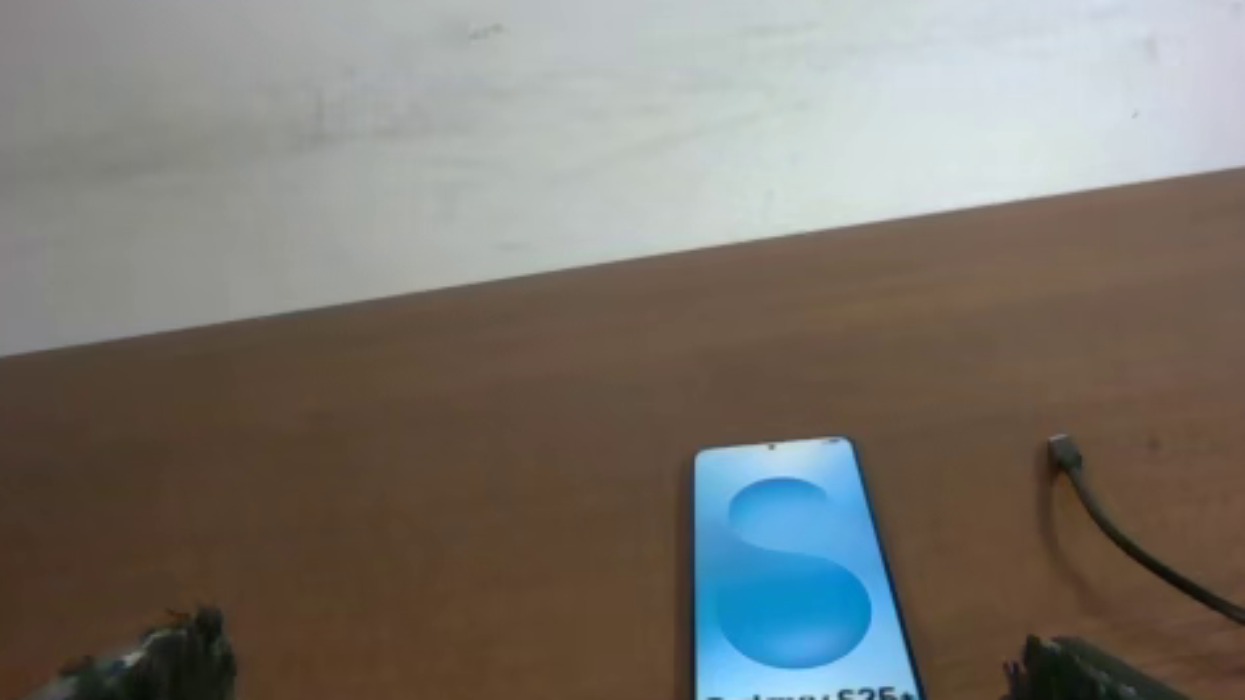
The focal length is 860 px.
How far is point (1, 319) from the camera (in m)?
0.604
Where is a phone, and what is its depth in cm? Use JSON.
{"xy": [809, 688], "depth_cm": 28.6}
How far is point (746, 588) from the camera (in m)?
0.329
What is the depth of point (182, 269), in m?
0.597
